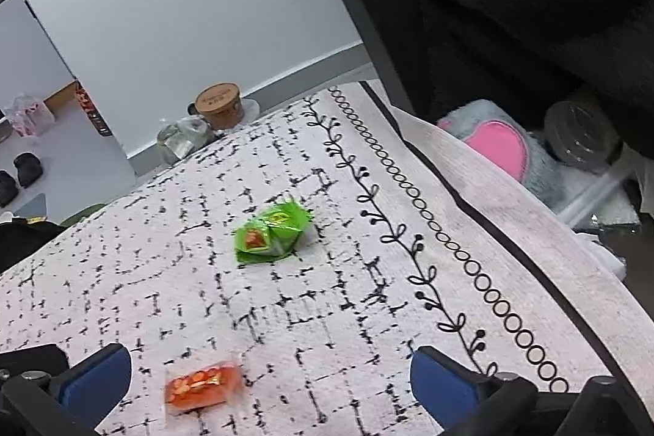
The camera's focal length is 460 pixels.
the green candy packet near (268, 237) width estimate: 0.036 meters
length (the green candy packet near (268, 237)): 0.063 meters
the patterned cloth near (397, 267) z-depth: 0.278 meters
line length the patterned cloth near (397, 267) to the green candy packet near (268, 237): 0.091 meters
